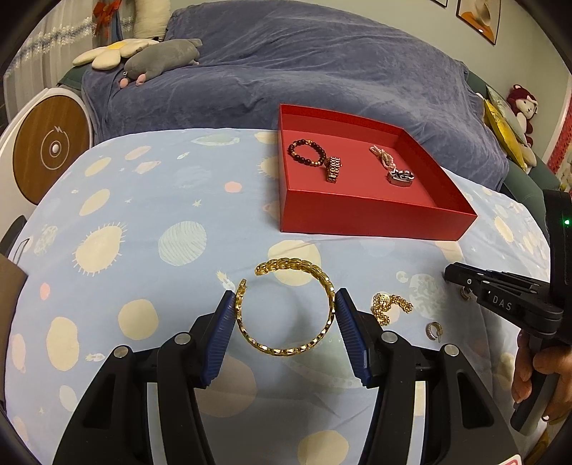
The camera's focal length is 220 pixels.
For this image, determine the depth of the table cloth at x=143, y=214. -> Roughly 196 millimetres
Range to the big sofa at x=303, y=71? -> Roughly 823 millimetres
Estimate the camera's range to the spot at pixel x=358, y=308. -> Roughly 165 millimetres
Depth check: which is nearer the camera, the spot at pixel x=169, y=237 or the spot at pixel x=160, y=197? -> The spot at pixel x=169, y=237
Find the depth of the spot at pixel x=141, y=268. -> Roughly 160 millimetres
Please tell me the depth of the spot at pixel x=228, y=426 as seen from the camera. -> Roughly 99 millimetres
Which one is less deep in the scene, the spot at pixel x=326, y=120 or the spot at pixel x=99, y=246? -> The spot at pixel x=99, y=246
